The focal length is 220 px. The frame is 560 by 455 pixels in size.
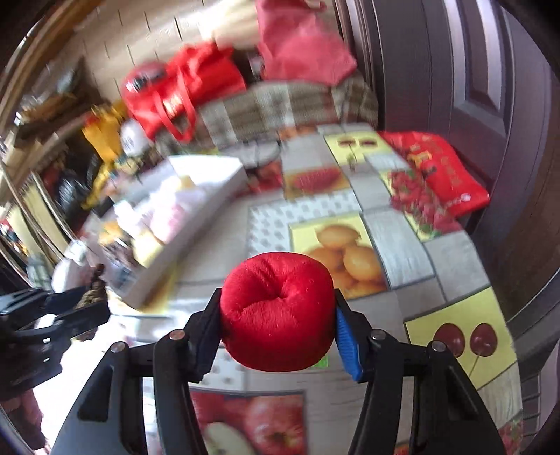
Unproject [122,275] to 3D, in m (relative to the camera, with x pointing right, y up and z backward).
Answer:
(-0.242, -0.061, -0.268)

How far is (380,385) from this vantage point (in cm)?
5.0

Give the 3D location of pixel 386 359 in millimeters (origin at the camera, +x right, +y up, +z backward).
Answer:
(38, -44, -60)

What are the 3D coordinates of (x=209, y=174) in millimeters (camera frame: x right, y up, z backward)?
(-145, 131, -428)

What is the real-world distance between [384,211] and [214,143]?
58.5 centimetres

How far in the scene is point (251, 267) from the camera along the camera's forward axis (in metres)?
0.11

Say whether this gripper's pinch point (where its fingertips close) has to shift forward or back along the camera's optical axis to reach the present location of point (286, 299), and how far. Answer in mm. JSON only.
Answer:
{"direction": "back", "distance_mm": 31}

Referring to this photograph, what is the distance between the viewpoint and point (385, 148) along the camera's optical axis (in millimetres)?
376

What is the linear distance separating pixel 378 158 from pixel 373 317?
0.30 m

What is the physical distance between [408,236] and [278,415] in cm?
24.2

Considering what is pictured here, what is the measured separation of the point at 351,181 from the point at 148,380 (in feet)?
1.31

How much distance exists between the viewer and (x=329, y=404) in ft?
0.46

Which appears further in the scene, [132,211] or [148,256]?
[132,211]

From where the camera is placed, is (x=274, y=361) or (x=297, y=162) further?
(x=297, y=162)

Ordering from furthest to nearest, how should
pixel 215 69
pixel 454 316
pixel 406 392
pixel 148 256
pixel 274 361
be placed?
pixel 215 69, pixel 148 256, pixel 454 316, pixel 406 392, pixel 274 361

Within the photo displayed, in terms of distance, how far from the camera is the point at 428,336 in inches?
6.05

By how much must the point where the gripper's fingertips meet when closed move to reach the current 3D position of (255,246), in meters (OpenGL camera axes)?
(-0.030, 0.024, -0.153)

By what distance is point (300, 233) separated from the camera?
28.1cm

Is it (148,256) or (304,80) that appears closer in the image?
(148,256)

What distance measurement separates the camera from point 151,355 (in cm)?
6.7

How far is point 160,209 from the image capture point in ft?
1.01

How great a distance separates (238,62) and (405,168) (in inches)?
25.90

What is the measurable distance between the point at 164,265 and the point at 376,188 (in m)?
0.33

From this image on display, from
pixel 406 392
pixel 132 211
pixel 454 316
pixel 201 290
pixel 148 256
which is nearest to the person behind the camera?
pixel 406 392

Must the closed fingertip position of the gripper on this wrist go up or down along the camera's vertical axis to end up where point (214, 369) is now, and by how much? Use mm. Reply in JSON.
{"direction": "down", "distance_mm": 97}

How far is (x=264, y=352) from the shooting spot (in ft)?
0.29

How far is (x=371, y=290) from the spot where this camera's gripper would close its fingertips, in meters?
0.12
